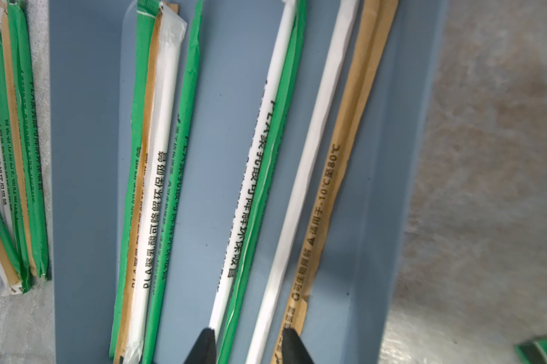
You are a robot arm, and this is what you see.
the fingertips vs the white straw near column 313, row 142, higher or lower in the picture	lower
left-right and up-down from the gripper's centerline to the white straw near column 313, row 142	2.6 cm to the right, then 6.1 cm up
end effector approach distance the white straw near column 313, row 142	5.1 cm
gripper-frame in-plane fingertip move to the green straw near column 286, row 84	1.4 cm to the right, then 8.3 cm up
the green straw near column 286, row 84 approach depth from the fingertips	6.5 cm
